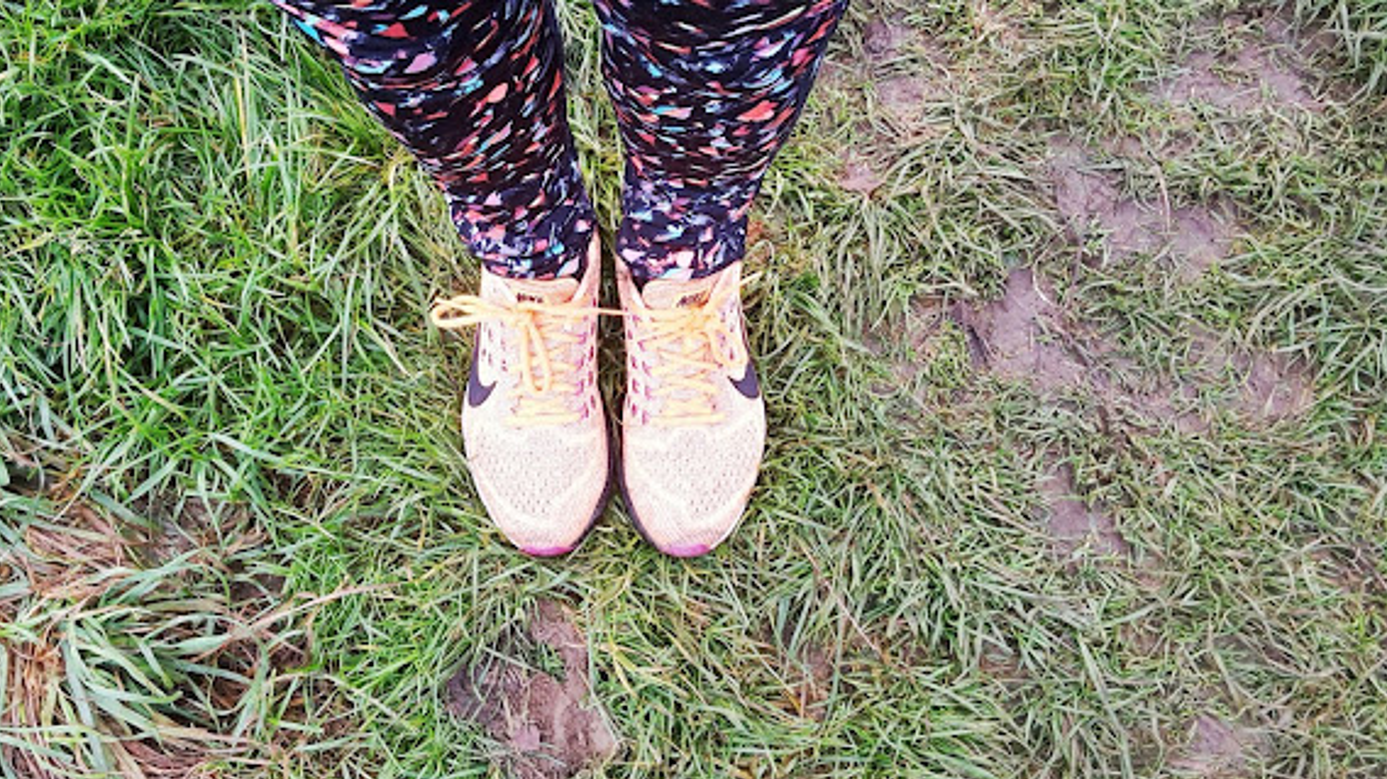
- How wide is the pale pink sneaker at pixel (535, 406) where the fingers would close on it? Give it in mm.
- About 96 millimetres.
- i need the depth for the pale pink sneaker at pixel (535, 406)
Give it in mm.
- About 771 millimetres.
